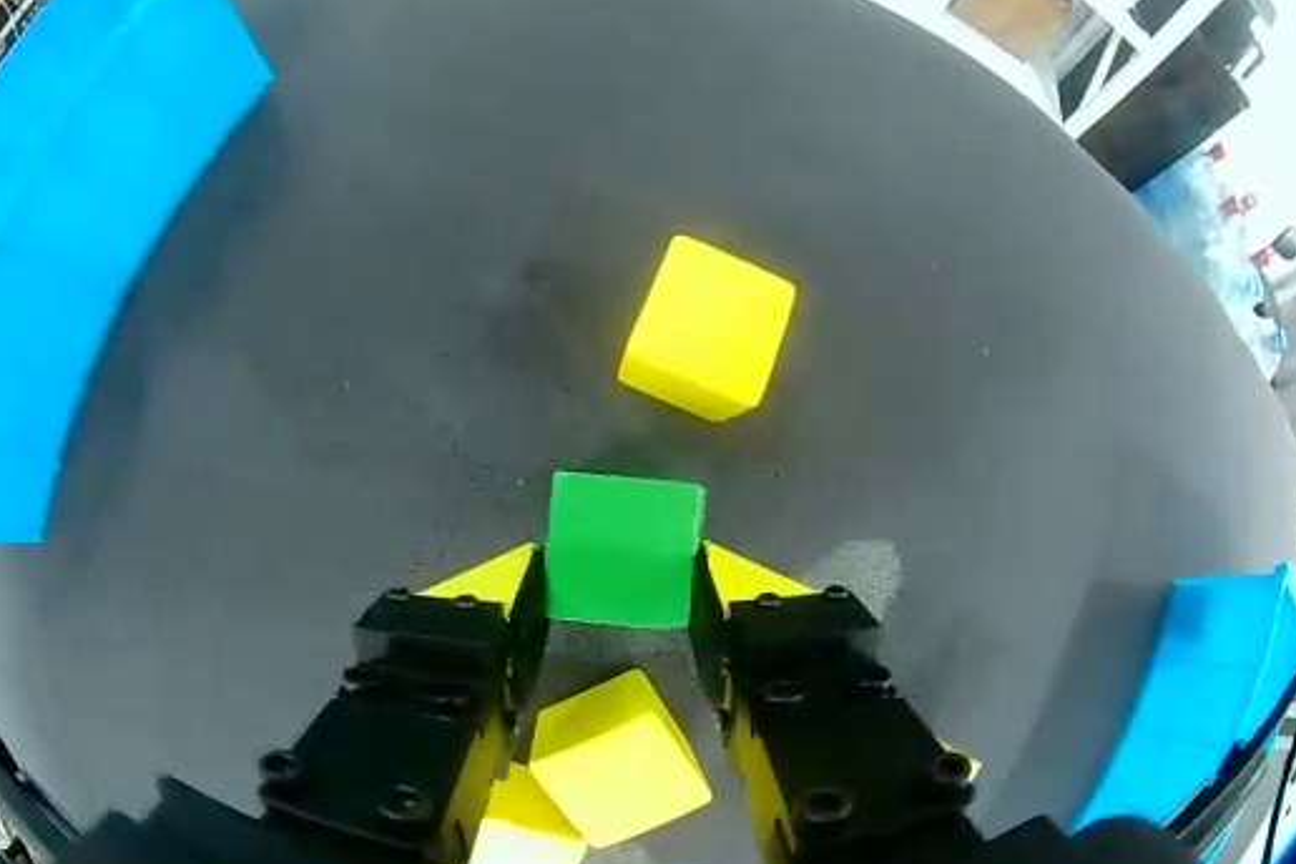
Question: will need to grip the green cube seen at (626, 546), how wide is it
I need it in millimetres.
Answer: Around 30 millimetres, I'd say.

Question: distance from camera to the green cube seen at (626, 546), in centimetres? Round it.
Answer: The depth is 10 centimetres.

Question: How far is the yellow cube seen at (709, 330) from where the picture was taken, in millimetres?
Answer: That's 107 millimetres.

